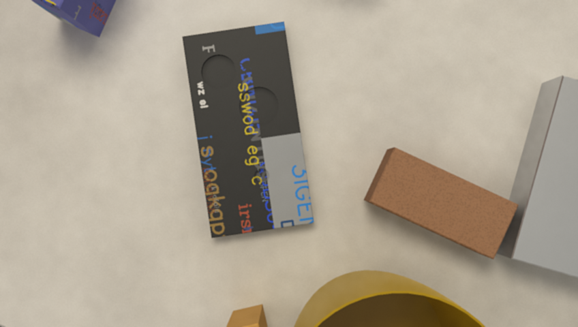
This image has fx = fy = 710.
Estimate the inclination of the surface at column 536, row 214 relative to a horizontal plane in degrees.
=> 0
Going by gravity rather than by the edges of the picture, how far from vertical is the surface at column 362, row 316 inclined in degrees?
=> 90
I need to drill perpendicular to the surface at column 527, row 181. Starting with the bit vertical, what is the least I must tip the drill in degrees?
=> 90
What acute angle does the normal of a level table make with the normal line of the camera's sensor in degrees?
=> 1
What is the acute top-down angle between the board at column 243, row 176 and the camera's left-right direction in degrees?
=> 82
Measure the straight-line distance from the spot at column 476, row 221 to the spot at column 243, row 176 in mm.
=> 159
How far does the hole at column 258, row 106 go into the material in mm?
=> 3
